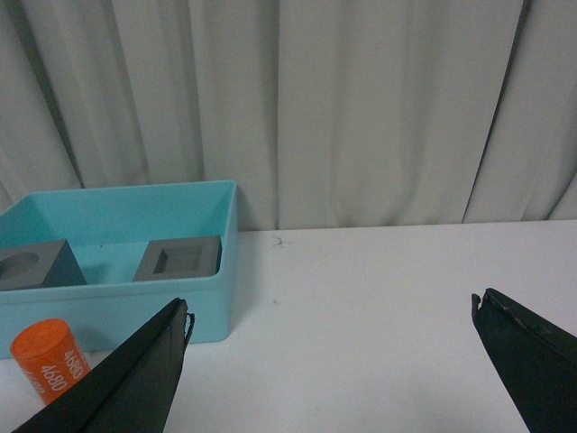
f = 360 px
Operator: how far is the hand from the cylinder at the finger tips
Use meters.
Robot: 0.321 m
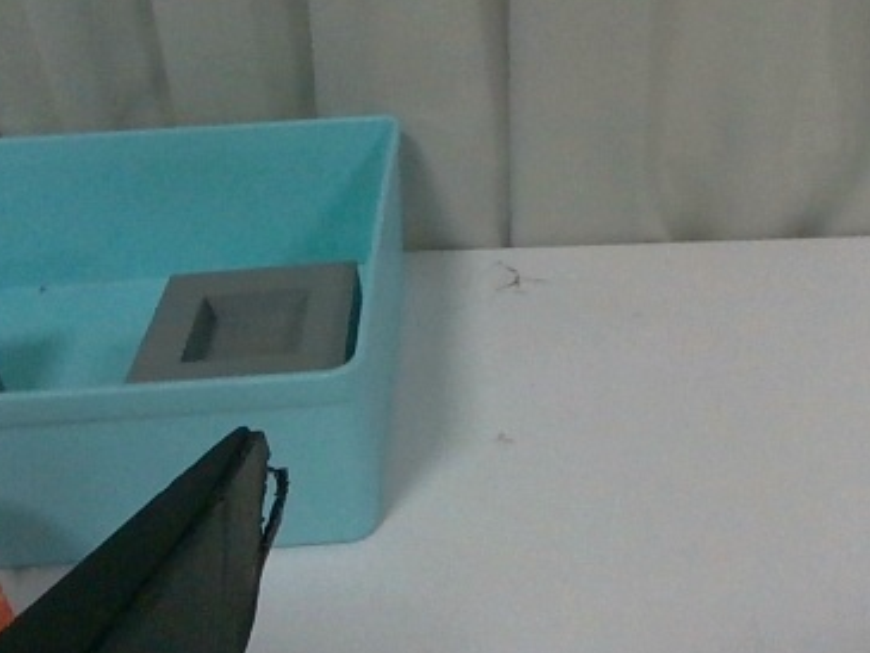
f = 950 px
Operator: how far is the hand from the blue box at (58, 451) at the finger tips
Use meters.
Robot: 0.335 m
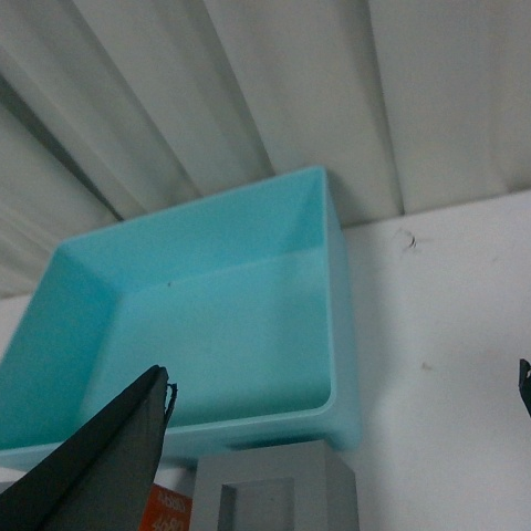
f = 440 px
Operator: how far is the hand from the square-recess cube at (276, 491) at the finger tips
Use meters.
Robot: 0.108 m
